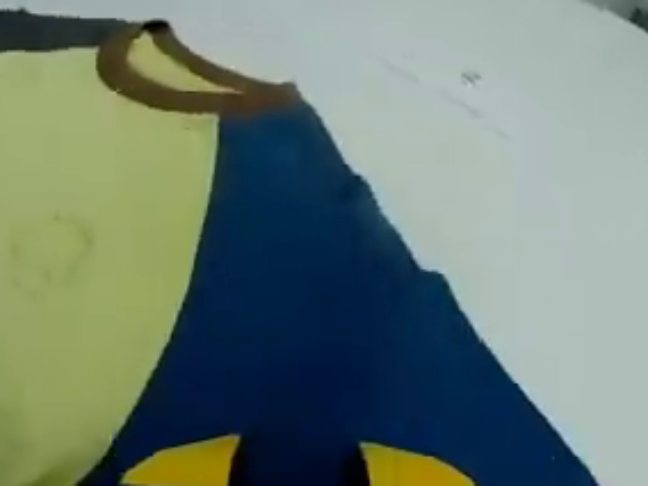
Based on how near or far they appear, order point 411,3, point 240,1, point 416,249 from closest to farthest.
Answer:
point 416,249, point 240,1, point 411,3

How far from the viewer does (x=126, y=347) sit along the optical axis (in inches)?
5.32

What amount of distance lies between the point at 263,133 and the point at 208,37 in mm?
130

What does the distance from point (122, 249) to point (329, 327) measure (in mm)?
77

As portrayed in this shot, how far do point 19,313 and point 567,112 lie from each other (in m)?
0.347

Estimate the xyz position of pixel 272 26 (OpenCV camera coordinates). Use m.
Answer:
(-0.036, -0.158, 0.327)

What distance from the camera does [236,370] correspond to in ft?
0.448

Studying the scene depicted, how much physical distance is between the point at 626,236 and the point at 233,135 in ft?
0.681

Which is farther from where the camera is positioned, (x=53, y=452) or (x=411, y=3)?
(x=411, y=3)

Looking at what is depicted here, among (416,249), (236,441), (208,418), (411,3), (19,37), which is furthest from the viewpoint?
(411,3)

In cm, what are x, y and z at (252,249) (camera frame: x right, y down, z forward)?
(-2.5, 0.3, 17.1)

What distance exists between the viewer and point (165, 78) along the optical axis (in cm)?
24.6

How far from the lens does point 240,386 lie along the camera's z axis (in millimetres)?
134

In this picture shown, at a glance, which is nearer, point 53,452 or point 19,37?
point 53,452

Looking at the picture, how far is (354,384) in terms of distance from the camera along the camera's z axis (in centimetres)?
14.1

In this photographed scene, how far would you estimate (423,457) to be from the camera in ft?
0.318

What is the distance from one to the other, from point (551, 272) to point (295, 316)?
4.55 inches

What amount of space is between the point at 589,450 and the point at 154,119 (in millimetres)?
231

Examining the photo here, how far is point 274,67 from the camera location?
0.280 m

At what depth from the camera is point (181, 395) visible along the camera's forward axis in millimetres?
129

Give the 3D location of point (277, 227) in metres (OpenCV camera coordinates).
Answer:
(-0.017, -0.006, 0.180)

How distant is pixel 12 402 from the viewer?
0.113 meters

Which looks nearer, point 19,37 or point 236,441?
point 236,441
